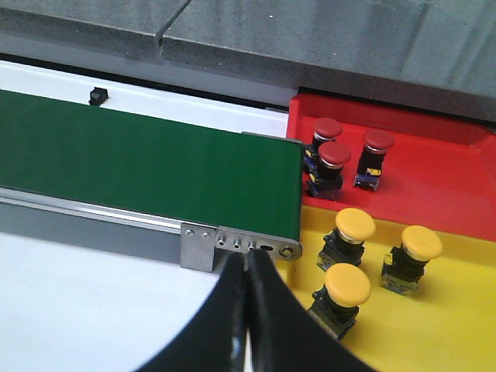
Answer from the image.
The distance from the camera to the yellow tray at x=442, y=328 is 14.7in.
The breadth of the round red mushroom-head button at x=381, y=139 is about 1.4in.
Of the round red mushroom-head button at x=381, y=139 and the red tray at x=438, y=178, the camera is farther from the red tray.
